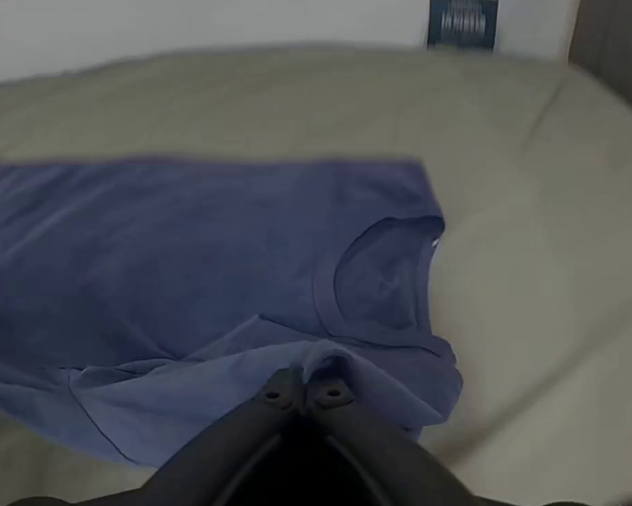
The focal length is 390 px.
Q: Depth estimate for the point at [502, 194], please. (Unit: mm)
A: It's roughly 388 millimetres from the lens.
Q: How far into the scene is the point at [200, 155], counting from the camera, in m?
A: About 0.470 metres.
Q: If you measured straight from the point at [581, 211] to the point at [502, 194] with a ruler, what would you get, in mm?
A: I'd say 93 millimetres.
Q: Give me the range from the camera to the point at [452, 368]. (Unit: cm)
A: Roughly 26.7 centimetres.
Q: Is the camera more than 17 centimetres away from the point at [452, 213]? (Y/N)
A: Y
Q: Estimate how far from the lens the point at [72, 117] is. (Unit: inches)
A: 23.1 inches.
